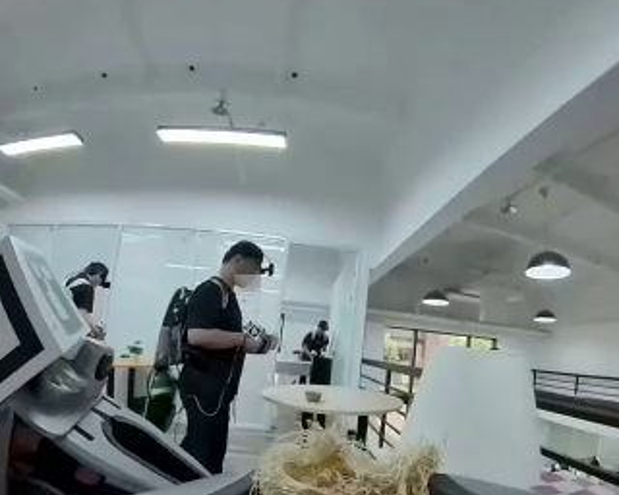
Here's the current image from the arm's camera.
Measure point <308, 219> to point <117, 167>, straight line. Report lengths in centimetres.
The distance is about 276.8 centimetres.

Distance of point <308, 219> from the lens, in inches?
149.6 inches or so.

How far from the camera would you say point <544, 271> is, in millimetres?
It's roughly 2627 millimetres from the lens.

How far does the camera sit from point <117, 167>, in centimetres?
Roughly 387.8 centimetres from the viewpoint.

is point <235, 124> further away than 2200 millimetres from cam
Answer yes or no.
Yes.

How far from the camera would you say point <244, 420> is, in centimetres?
It's 309.3 centimetres away.

